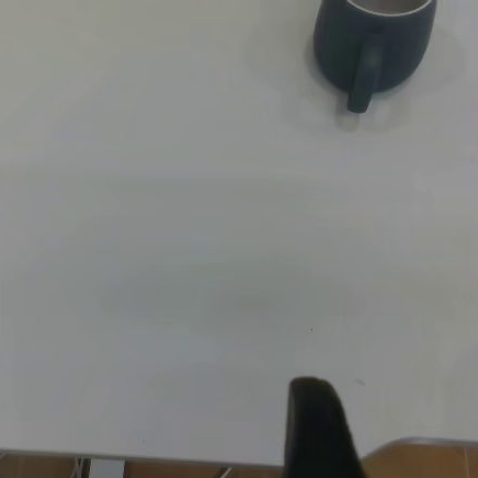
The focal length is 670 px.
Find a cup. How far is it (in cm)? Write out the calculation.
Pixel: (371, 43)
Edges: (316, 56), (422, 56)
Size in pixels = 422 - 316 = 106 px
Physical size: about 8.5 cm
Distance from the camera = focal length * physical size / size in pixels = 670 * 8.5 / 106 = 53.7 cm
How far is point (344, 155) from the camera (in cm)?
54.0
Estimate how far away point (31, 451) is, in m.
0.447
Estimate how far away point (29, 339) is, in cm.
47.8
